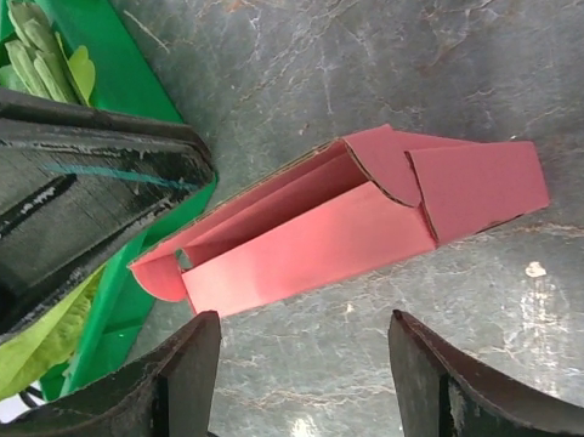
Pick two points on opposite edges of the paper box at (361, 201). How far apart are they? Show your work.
Physical span: about 15.7 cm
Edge pixels: (135, 277), (532, 145)
Span in the image = sqrt((532 - 135)^2 + (277 - 145)^2) = 418 px
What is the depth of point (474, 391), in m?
0.09
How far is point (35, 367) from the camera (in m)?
0.38
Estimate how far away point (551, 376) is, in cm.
18.4
